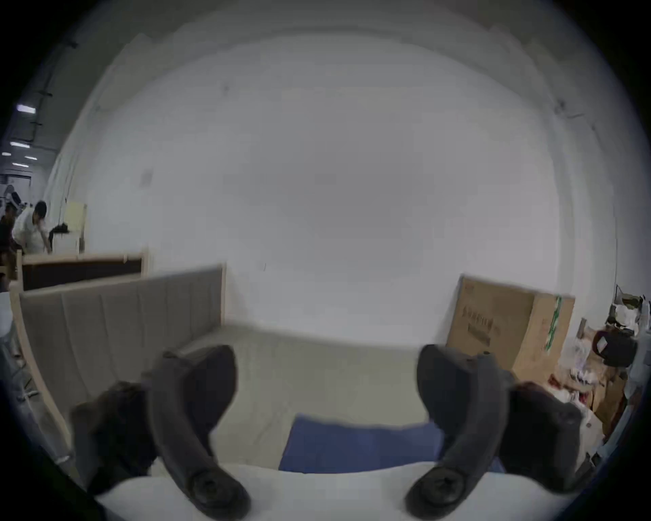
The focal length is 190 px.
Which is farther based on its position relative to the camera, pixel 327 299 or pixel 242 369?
pixel 327 299

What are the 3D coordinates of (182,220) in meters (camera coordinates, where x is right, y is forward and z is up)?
(-1.076, 1.170, 0.306)

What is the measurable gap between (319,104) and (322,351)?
1.585 metres

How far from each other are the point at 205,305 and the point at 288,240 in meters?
0.612

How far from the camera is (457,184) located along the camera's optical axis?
1.024 metres

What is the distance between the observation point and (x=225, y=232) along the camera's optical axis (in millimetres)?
1147

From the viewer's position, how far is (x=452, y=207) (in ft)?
3.408

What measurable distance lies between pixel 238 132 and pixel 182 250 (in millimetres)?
963

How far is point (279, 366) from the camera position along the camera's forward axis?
2.566 ft

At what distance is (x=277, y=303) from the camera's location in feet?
3.739

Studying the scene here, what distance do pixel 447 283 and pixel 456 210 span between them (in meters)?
0.473

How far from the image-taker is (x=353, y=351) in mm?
1019

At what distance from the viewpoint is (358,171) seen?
42.19 inches

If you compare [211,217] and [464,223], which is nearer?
[464,223]

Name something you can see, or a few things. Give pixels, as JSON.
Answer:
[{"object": "shirt", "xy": [359, 445]}, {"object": "grey headboard", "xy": [124, 317]}]

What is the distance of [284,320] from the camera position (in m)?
1.139

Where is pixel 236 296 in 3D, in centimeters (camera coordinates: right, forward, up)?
(-58.2, 115.7, -22.7)
